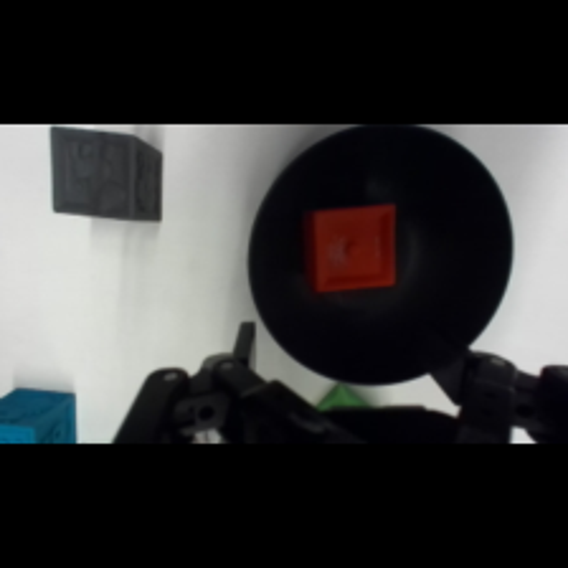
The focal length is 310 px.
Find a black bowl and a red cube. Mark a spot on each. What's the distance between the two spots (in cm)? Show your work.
Black bowl: pixel (455, 234), depth ≈ 23.4 cm
Red cube: pixel (346, 249), depth ≈ 22.2 cm
Offset in the image plane ≈ 8.7 cm
Depth offset = 23.4 - 22.2 = 1.2 cm
Straight-line distance = sqrt(offset in the image plane^2 + depth offset^2) = sqrt(8.7^2 + 1.2^2) = 8.8 cm
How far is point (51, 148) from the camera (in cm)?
19.9
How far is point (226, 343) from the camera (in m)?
0.279
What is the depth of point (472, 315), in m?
0.223
